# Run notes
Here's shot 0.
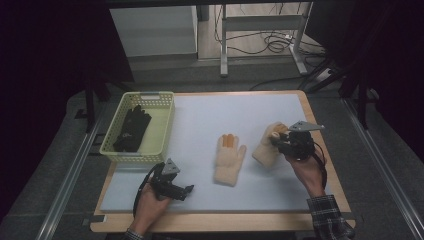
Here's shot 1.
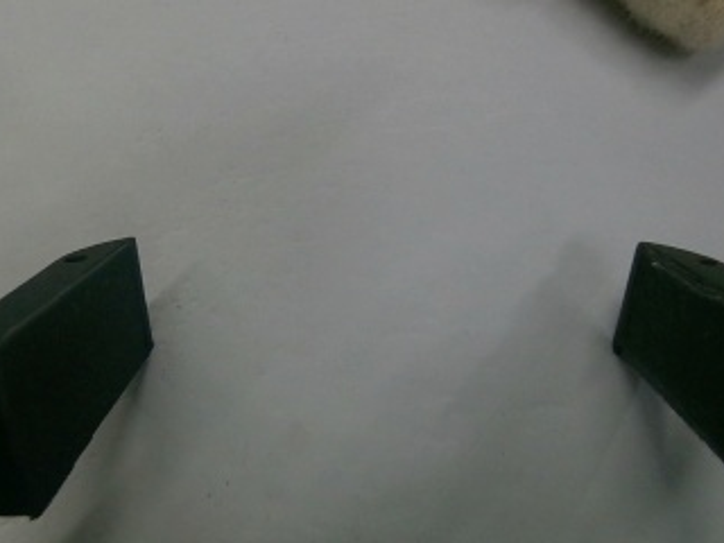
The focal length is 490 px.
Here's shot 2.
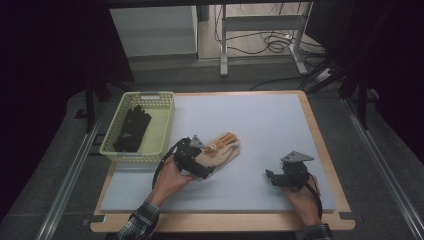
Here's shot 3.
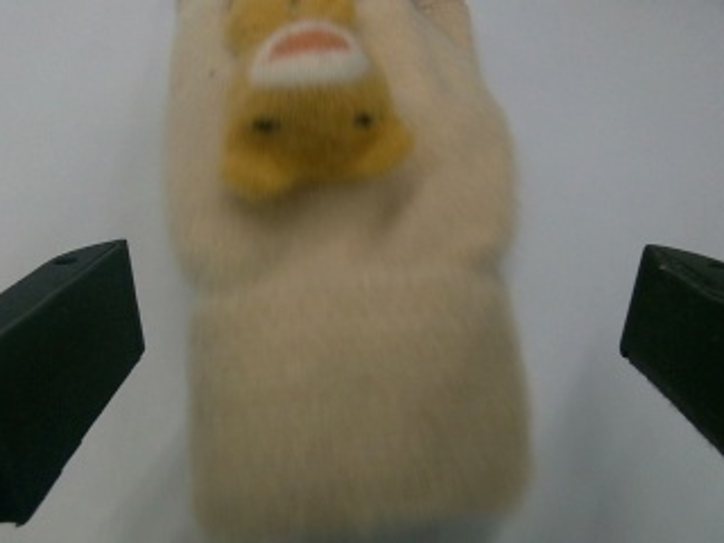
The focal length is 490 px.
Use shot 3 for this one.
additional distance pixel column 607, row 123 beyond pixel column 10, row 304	0.115 meters
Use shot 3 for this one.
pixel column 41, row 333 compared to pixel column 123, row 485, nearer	pixel column 41, row 333
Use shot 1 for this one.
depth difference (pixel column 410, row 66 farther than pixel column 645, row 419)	0.036 meters
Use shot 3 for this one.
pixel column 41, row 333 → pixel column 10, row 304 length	0.006 meters
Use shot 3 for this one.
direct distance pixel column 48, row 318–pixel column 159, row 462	0.083 meters
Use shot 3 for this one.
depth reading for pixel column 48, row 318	0.063 meters
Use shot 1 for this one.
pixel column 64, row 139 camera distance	0.116 meters
